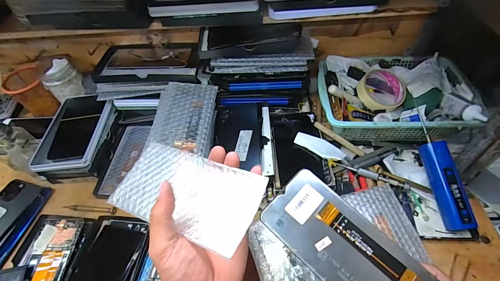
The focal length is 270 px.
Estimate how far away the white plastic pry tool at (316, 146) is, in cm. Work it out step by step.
Edge pixels: (296, 134), (344, 159)
Physical size across the view ≈ 9.7 cm
Size in pixels = sqrt((344 - 296)^2 + (159 - 134)^2) = 54 px
Distance = focal length * physical size / size in pixels = 270 * 9.7 / 54 = 48.5 cm
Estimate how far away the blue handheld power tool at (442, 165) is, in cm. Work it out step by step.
Edge pixels: (415, 100), (463, 230)
Physical size across the view ≈ 21.6 cm
Size in pixels = sqrt((463 - 415)^2 + (230 - 100)^2) = 139 px
Distance = focal length * physical size / size in pixels = 270 * 21.6 / 139 = 42.0 cm
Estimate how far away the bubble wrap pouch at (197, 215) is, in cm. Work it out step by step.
Edge pixels: (132, 166), (252, 221)
Physical size across the view ≈ 14.3 cm
Size in pixels = sqrt((252 - 132)^2 + (221 - 166)^2) = 132 px
Distance = focal length * physical size / size in pixels = 270 * 14.3 / 132 = 29.2 cm
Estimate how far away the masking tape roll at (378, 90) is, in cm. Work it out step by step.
Edge pixels: (356, 90), (405, 90)
Physical size across the view ≈ 9.5 cm
Size in pixels = 405 - 356 = 49 px
Distance = focal length * physical size / size in pixels = 270 * 9.5 / 49 = 52.3 cm
